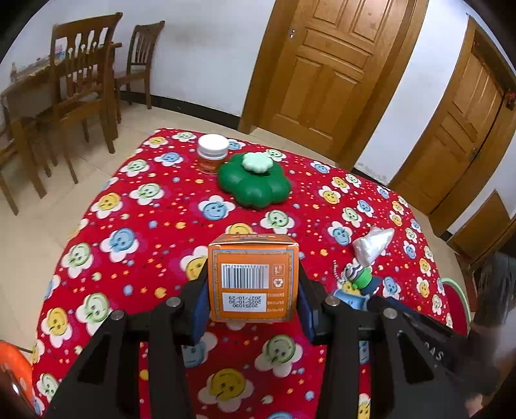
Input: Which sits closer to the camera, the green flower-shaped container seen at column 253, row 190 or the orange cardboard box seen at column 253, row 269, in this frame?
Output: Going with the orange cardboard box.
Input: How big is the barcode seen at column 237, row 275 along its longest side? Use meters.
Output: About 0.022 meters.
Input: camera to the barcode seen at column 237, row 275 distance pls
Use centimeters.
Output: Looks like 8.9 centimeters.
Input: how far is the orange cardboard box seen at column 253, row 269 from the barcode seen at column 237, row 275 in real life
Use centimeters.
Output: My estimate is 0.8 centimeters.
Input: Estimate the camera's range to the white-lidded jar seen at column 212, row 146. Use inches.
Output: I'd estimate 9.2 inches.
